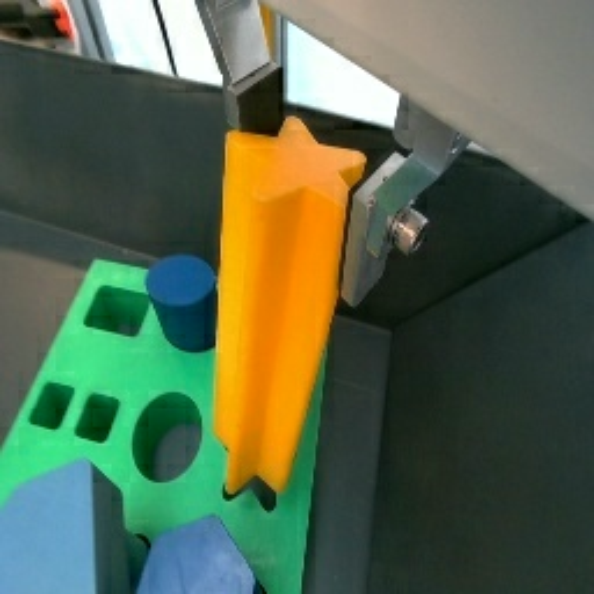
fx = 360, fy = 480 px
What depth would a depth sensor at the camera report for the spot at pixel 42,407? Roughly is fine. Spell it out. Twenty-nine centimetres
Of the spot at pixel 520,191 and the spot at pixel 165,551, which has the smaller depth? The spot at pixel 165,551
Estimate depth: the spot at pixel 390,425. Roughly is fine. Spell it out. Thirty-two centimetres
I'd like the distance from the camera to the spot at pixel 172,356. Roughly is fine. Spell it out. Thirty centimetres
